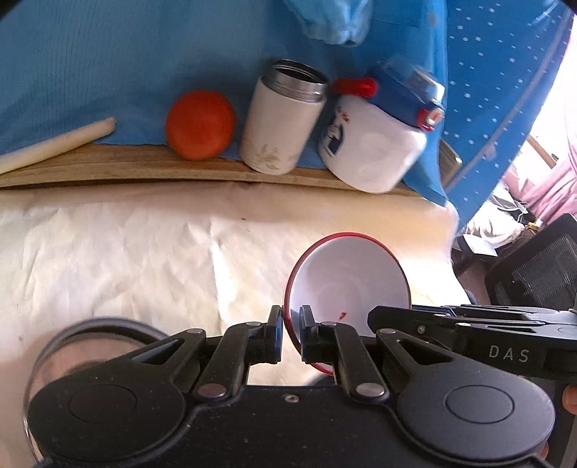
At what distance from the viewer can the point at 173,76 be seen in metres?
0.206

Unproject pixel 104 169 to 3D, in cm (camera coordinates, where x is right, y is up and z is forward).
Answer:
(-18.5, 7.8, 21.3)

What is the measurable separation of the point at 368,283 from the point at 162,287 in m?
0.181

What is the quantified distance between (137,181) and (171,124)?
98 mm

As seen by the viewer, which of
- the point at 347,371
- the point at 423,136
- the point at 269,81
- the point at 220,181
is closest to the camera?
the point at 347,371

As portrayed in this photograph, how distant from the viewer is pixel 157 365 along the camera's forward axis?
6.6 cm

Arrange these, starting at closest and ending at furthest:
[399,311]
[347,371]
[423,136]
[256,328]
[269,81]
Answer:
1. [347,371]
2. [256,328]
3. [399,311]
4. [269,81]
5. [423,136]

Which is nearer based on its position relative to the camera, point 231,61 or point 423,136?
point 231,61

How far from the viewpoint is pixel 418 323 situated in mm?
138

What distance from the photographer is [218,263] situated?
0.265m

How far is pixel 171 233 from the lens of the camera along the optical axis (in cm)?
26.7

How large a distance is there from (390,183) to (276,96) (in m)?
0.167

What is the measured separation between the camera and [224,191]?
309 mm

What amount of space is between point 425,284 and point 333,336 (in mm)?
294

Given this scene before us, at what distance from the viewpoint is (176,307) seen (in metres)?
0.223

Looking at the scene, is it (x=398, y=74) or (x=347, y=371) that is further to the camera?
(x=398, y=74)

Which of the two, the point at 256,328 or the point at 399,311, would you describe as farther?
the point at 399,311

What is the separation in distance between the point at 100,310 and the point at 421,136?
35.8cm

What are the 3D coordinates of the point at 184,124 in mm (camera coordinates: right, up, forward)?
(-98, 114, 216)

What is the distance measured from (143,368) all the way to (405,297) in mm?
159

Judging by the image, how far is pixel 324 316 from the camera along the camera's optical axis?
0.536 feet

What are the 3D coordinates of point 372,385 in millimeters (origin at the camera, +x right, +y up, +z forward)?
(20, -34, 59)

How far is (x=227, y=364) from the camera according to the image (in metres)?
0.073
